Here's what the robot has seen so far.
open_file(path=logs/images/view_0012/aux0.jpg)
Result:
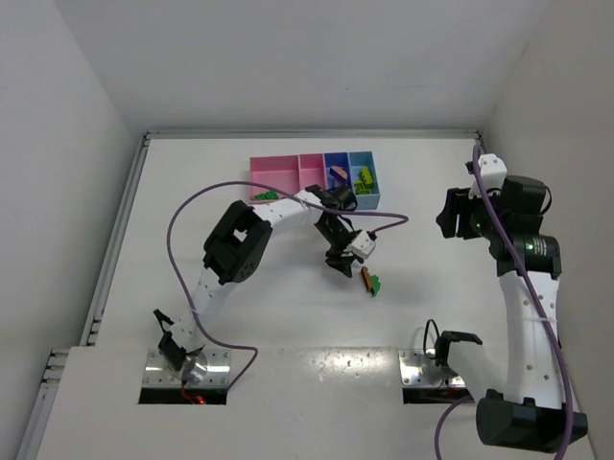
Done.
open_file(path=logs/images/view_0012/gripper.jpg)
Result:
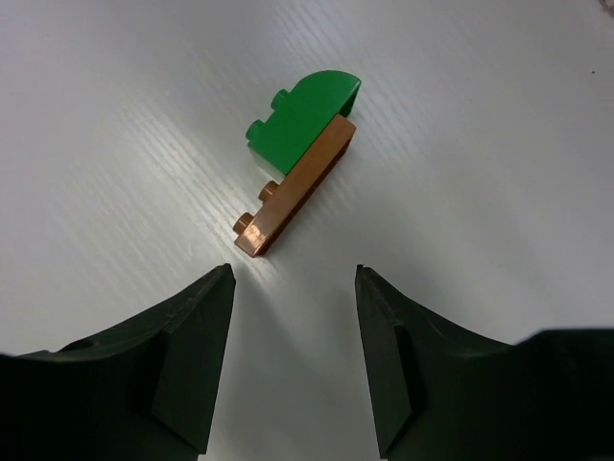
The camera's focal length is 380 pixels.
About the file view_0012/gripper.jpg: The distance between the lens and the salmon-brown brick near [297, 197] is 14.1 cm.
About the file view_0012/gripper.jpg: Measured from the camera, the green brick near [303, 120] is 14.4 cm away.
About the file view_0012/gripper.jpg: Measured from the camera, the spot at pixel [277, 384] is 16.7 cm away.
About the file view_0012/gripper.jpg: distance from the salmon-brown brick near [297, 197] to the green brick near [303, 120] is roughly 3.0 cm
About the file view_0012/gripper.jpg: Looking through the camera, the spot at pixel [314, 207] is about 17.2 cm away.
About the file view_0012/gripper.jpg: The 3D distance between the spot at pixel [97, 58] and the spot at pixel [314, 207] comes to 12.3 cm.
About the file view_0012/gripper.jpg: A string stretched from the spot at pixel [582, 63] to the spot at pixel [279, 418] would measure 22.0 cm.
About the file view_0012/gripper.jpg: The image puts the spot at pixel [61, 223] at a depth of 16.8 cm.
